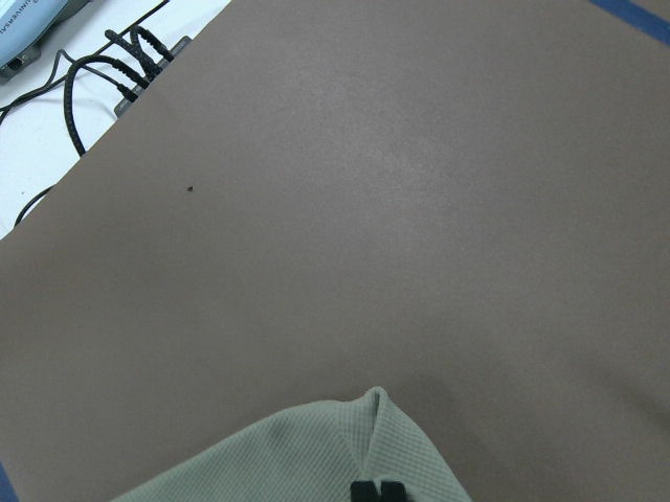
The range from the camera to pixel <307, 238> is 248mm.
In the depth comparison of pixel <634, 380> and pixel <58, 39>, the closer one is pixel <634, 380>.
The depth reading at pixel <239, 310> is 249mm.
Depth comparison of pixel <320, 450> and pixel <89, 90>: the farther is pixel <89, 90>.
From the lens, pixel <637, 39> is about 225mm away.
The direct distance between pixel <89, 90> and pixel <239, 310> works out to 347mm.
